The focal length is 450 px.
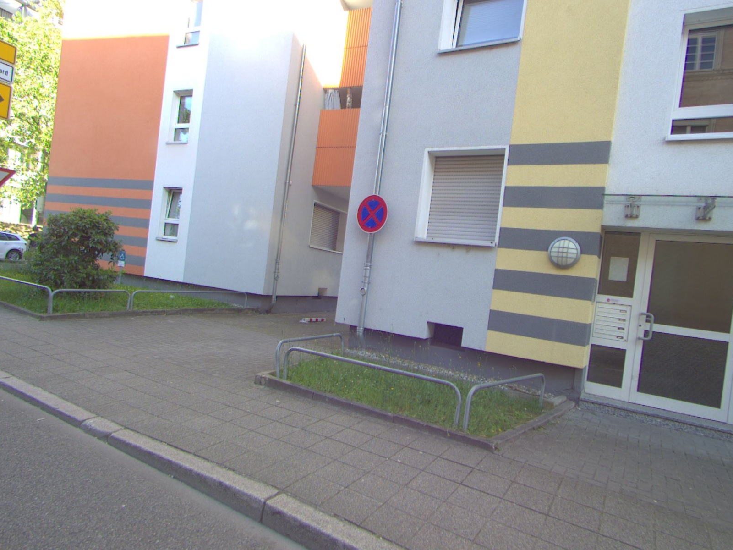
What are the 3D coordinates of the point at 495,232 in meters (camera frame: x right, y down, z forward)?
(1.90, -0.59, 6.60)

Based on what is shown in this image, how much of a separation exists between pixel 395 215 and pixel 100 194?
12192 millimetres

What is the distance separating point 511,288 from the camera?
242 inches

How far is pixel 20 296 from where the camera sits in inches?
362

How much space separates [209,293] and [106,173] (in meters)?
5.77

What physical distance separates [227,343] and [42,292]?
4.65 m

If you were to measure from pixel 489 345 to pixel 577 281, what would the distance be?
1.41 metres

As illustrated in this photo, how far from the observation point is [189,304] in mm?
10792

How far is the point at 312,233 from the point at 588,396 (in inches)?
391

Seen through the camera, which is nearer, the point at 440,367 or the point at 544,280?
the point at 544,280

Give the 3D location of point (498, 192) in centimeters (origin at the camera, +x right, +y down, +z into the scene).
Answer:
(193, -116, 662)

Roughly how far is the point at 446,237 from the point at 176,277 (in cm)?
932

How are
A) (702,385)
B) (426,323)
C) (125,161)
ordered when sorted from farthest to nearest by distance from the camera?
(125,161), (426,323), (702,385)

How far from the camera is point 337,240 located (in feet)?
51.2

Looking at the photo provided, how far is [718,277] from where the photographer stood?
684 cm

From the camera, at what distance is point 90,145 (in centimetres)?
1532

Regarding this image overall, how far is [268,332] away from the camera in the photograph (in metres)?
9.24

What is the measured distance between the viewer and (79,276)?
30.3 feet

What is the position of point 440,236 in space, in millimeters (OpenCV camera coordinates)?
(1164, -571, 7037)

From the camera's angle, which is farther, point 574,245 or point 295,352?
point 295,352

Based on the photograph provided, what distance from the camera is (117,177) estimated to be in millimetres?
14678

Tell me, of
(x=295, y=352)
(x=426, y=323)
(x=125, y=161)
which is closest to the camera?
(x=426, y=323)

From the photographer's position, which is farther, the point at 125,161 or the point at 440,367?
the point at 125,161
